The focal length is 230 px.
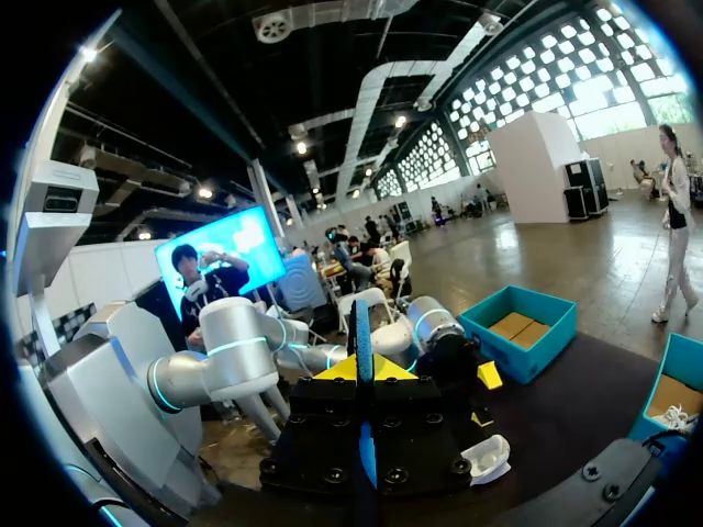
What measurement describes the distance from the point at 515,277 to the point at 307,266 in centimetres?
301.2

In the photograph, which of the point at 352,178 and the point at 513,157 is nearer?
the point at 513,157

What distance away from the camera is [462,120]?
6210 millimetres

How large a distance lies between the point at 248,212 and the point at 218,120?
166.02 inches

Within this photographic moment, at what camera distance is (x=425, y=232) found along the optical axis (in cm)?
770.5

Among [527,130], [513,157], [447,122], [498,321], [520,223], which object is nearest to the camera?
[498,321]

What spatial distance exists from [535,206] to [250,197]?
26.981 ft

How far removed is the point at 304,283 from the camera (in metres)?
3.339

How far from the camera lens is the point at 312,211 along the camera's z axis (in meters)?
7.818

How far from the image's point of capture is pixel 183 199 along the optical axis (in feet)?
15.449

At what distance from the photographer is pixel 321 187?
25.482ft

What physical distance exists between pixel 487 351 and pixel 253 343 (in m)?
0.727

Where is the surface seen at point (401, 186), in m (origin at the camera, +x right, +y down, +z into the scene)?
(1.262, -3.078, 8.047)

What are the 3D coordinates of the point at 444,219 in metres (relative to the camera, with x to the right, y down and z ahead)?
(2.758, -1.820, 7.818)

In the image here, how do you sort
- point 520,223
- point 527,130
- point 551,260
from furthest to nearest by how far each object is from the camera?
point 520,223 > point 527,130 > point 551,260

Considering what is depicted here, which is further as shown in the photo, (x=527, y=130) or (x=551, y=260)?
(x=527, y=130)

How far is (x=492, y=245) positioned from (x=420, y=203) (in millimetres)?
4046

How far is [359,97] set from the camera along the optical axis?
473.9 centimetres

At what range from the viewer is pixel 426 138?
7310 millimetres

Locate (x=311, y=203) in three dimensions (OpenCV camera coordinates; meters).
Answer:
(-1.964, -2.342, 7.784)

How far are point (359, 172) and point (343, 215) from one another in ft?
5.794

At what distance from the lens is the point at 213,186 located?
5.225m

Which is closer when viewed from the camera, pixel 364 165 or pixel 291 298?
pixel 291 298
